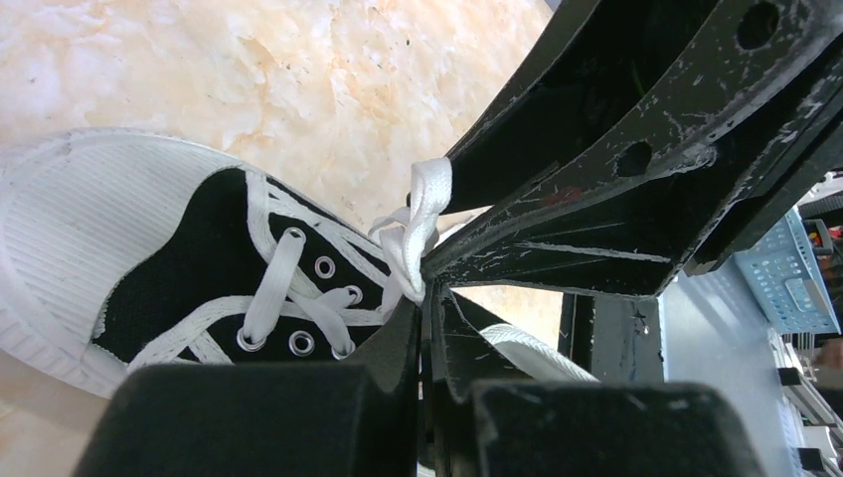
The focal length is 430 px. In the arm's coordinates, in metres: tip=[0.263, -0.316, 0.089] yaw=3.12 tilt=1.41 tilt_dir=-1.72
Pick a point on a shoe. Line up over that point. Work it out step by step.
Shoe: pixel (177, 262)
Going straight down, the gripper lands at: (428, 294)
Offset right in the image ≈ -0.074 m
Offset up in the image ≈ 0.003 m
Image right, in the arm's axes = (cos(yaw), sin(yaw)) = (cos(3.12), sin(3.12)) = (-1.000, 0.022)
Image up, in the arm's axes = (-sin(yaw), cos(yaw)) = (-0.022, -1.000)
Move = offset right × image right + offset up × image up = -0.074 × (-1.000, 0.022) + 0.003 × (-0.022, -1.000) = (0.074, -0.005) m
Goal = tip + move = (0.263, -0.316) + (0.074, -0.005) = (0.337, -0.321) m
Length of the move = √(0.074² + (-0.005)²) = 0.074 m
Already lined up (within 0.02 m)? 0.074 ≥ 0.02, so no
